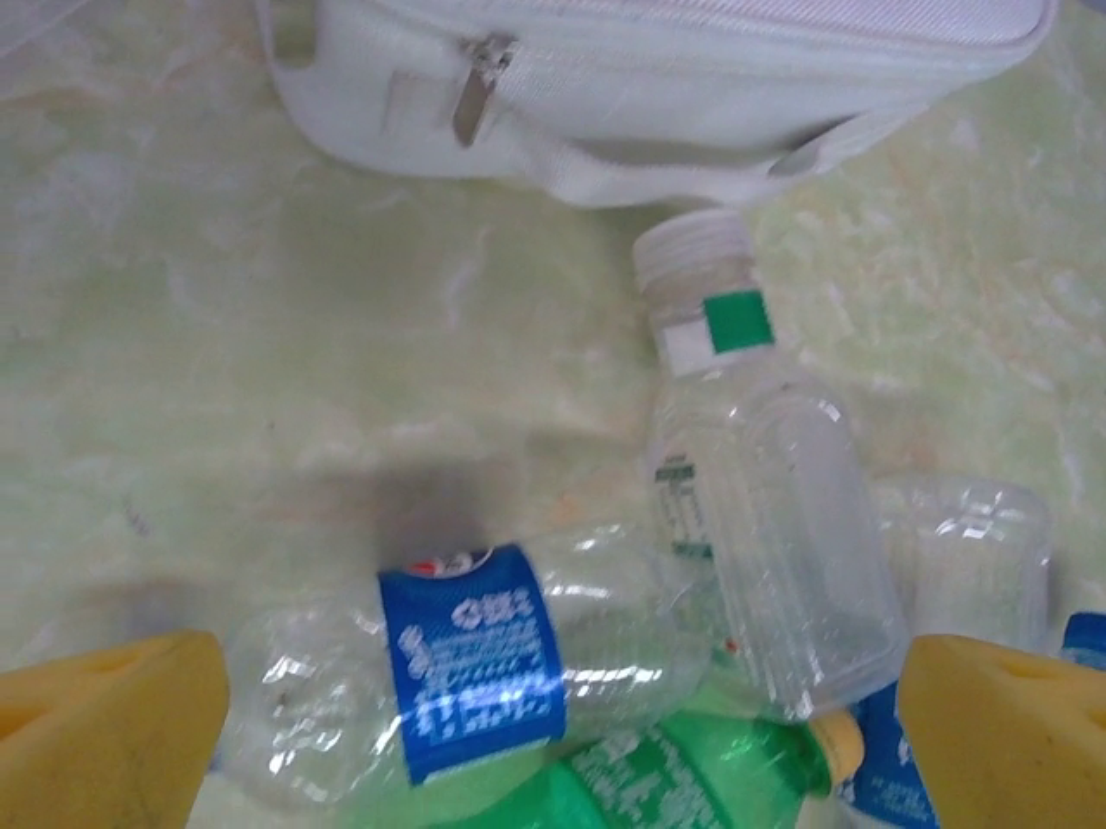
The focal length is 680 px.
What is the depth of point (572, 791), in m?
0.19
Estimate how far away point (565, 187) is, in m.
0.22
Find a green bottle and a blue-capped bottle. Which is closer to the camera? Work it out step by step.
Green bottle: at (700, 769), depth ≈ 19.0 cm
Blue-capped bottle: at (374, 689), depth ≈ 16.1 cm
Comparison: 16.1 < 19.0
Closer to the camera: blue-capped bottle
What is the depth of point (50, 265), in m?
0.20
